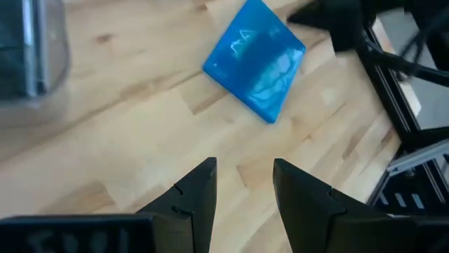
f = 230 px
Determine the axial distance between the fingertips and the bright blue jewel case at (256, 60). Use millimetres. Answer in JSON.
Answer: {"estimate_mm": 284}
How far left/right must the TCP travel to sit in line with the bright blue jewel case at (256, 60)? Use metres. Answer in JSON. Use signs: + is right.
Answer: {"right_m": 0.04}
